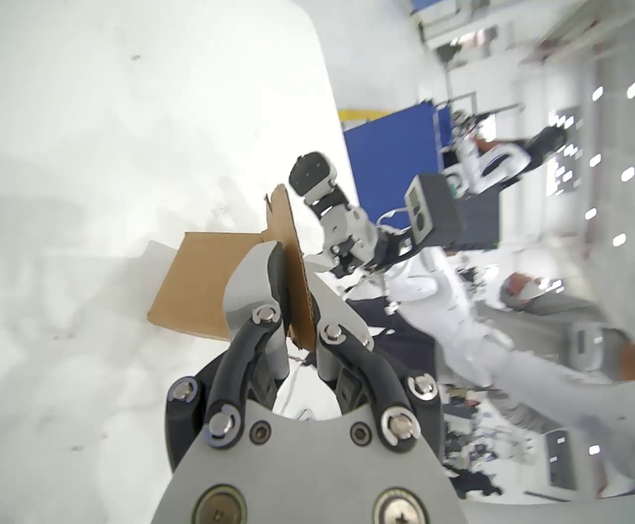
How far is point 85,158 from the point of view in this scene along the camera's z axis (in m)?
0.184

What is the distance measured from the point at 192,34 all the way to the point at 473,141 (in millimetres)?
2078

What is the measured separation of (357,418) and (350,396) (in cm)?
2.0

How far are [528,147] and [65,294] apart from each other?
8.501 ft

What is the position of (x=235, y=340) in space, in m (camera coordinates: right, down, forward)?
(-0.025, 0.025, 0.082)

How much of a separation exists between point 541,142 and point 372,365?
99.79 inches

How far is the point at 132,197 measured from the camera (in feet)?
0.702

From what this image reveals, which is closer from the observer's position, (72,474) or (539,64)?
(72,474)

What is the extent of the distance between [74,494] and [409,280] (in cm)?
41.8

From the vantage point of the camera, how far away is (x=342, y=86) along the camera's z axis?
204.8 centimetres

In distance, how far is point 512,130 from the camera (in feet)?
14.526

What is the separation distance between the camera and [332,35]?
1.922 meters

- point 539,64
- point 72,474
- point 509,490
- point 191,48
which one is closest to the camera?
point 72,474

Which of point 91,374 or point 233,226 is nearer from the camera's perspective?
point 91,374

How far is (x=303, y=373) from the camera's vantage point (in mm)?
1467

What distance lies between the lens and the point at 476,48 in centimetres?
426.9

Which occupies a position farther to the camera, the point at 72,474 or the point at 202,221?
the point at 202,221

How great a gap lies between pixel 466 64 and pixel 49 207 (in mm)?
6876

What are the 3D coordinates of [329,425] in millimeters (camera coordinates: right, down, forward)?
(5, 41, 60)

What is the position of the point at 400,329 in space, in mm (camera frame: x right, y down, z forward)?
(397, 265, 1017)

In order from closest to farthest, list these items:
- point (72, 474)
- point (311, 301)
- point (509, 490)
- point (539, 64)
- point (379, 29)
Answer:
point (311, 301), point (72, 474), point (379, 29), point (509, 490), point (539, 64)

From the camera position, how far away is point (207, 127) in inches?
10.96

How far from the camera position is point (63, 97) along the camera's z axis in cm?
17.0
